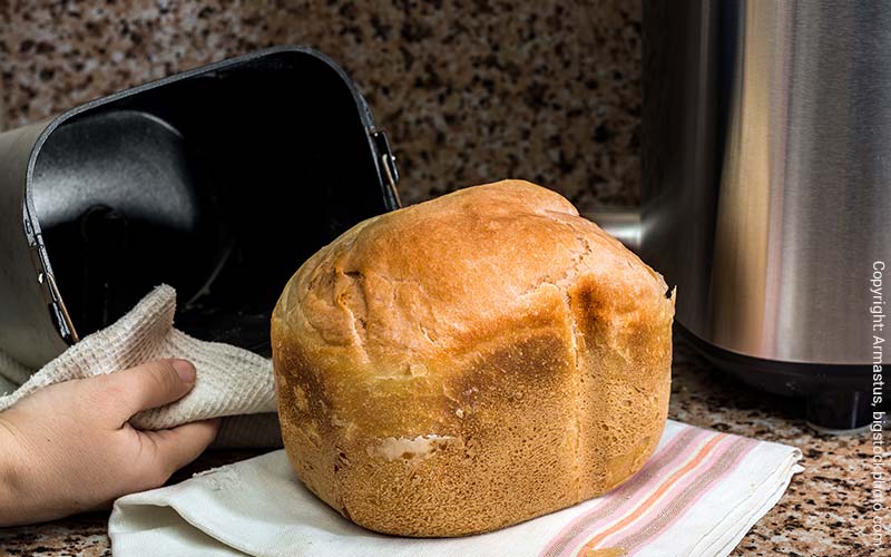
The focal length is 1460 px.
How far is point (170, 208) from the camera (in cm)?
95.2
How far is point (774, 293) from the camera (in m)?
0.760
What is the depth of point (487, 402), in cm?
64.3
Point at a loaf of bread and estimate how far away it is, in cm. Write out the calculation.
Pixel: (472, 364)
Edge pixels: (278, 404), (669, 321)
Apparent size = sqrt((669 - 278)^2 + (404 - 321)^2) = 400 px
Actual size ≈ 18.0 cm
Distance = focal length * actual size / apparent size = 1460 * 18.0 / 400 = 65.7 cm
